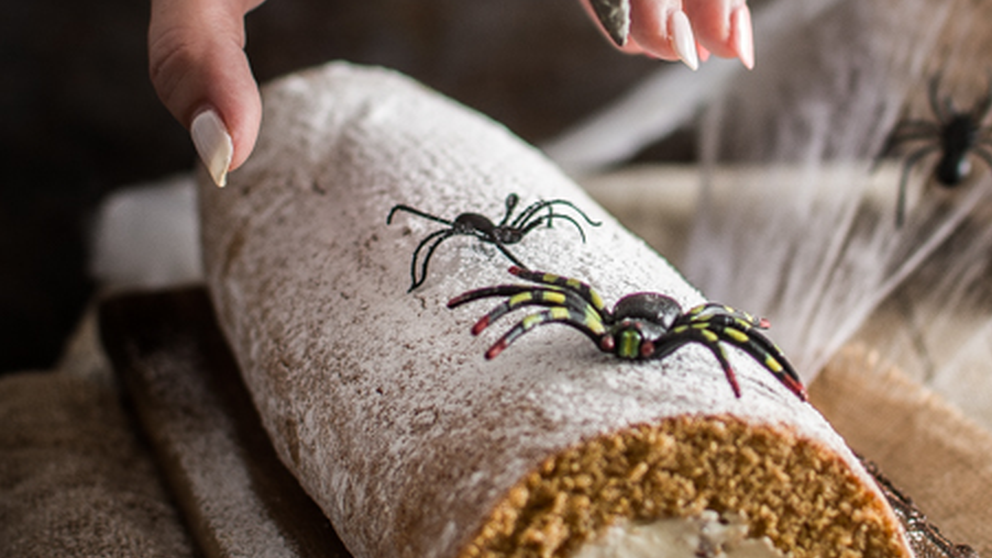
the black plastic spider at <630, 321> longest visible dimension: 70 mm
